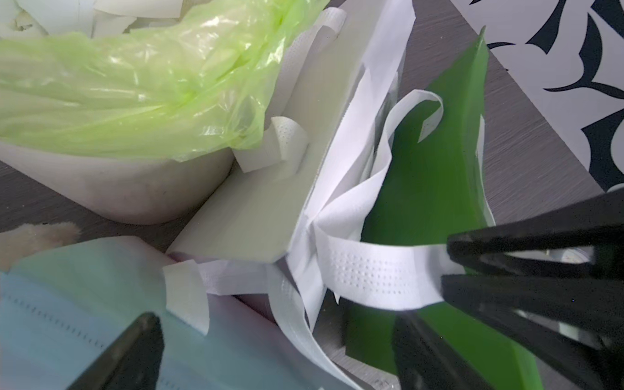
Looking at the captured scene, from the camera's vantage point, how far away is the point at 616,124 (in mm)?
618

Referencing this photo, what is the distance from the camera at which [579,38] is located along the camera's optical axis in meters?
0.599

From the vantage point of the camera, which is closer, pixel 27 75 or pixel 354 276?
pixel 27 75

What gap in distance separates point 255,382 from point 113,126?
4.94 inches

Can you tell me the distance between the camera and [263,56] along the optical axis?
0.430 feet

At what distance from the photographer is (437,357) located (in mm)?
81

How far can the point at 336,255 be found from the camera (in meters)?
0.137

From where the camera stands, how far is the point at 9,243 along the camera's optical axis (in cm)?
21.1

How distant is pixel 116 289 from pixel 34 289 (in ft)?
0.106

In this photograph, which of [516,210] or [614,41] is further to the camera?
[614,41]

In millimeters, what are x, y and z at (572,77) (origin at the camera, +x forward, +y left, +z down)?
(633, -491, -216)

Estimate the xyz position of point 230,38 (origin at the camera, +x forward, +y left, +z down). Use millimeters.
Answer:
(112, 32, -58)

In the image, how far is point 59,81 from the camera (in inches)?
3.33

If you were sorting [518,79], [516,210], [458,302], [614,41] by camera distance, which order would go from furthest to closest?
1. [518,79]
2. [614,41]
3. [516,210]
4. [458,302]

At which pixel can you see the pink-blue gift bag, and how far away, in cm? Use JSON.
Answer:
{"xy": [91, 319], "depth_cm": 11.5}

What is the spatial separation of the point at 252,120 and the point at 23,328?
123mm

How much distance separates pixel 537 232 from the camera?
0.142 meters

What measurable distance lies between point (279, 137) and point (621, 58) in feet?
2.294
